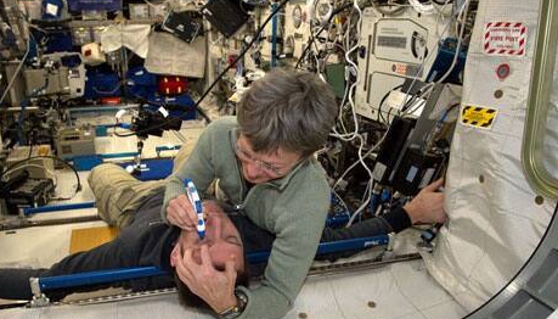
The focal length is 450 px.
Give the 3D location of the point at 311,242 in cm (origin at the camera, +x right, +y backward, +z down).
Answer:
(11, -148, 28)

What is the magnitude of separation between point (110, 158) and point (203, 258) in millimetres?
3166

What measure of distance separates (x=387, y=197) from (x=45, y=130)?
3.47 metres

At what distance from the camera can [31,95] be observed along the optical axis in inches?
179

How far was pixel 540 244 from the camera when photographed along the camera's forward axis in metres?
1.32

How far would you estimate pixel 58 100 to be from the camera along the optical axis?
5.02 metres

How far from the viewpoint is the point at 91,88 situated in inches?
278

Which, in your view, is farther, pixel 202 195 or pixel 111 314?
pixel 202 195

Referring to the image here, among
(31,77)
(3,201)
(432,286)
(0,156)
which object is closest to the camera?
(432,286)

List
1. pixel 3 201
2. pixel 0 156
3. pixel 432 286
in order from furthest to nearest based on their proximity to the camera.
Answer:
pixel 0 156 > pixel 3 201 > pixel 432 286

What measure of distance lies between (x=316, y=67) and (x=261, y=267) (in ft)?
6.17

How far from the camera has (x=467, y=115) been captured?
1649 millimetres

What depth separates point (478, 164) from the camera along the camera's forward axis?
5.35ft

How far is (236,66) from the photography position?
4.95 m

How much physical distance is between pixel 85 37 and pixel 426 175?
620 centimetres

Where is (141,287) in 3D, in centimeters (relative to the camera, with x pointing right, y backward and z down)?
(-59, -182, 55)

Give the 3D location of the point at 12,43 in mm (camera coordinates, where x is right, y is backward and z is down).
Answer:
(-2879, -4654, -1256)

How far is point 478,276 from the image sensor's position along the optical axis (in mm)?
1639

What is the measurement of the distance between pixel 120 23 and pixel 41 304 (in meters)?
5.72

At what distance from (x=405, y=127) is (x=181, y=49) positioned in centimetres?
517

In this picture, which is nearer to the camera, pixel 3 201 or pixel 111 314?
pixel 111 314

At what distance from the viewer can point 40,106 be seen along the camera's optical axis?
487 centimetres

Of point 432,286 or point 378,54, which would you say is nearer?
point 432,286
